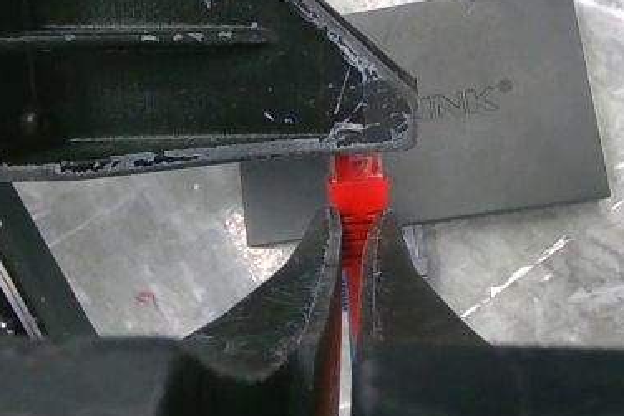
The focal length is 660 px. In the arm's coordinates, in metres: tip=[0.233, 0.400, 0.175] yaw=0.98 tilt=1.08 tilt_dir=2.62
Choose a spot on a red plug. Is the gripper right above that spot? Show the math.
Red plug: pixel (357, 186)
Where the gripper would land: (420, 251)
Gap right in the picture ≈ 0.002 m
Gap up in the picture ≈ 0.008 m
Picture right, in the arm's axes = (cos(yaw), sin(yaw)) = (cos(0.98), sin(0.98)) = (0.557, 0.830)
Picture up, in the arm's axes = (-sin(yaw), cos(yaw)) = (-0.830, 0.557)
Move = gap right × picture right + gap up × picture up = 0.002 × (0.557, 0.830) + 0.008 × (-0.830, 0.557) = (-0.006, 0.006) m
Target = tip + move = (0.233, 0.400) + (-0.006, 0.006) = (0.227, 0.406) m
Length of the move = √((-0.006)² + 0.006²) = 0.008 m
Lined up (within 0.02 m)? 0.008 < 0.02, so yes
